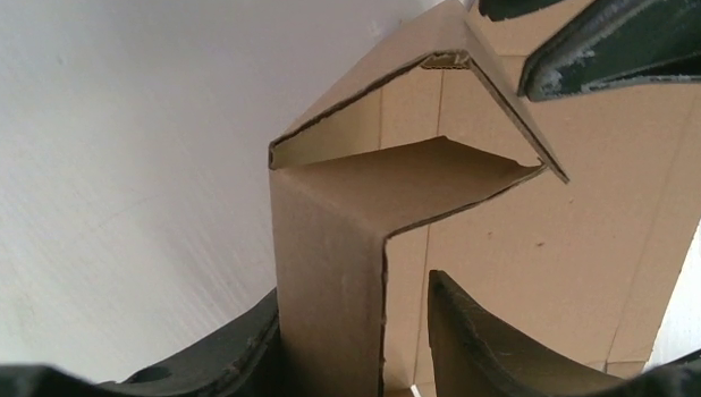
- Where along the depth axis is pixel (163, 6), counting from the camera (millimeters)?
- around 186 millimeters
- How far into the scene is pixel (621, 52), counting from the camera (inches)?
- around 4.1 inches
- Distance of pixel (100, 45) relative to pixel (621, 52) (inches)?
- around 6.9 inches
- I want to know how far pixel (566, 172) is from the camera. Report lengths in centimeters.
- around 24.2 centimeters
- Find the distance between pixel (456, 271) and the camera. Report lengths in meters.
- around 0.257 meters
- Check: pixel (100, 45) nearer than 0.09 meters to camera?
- no
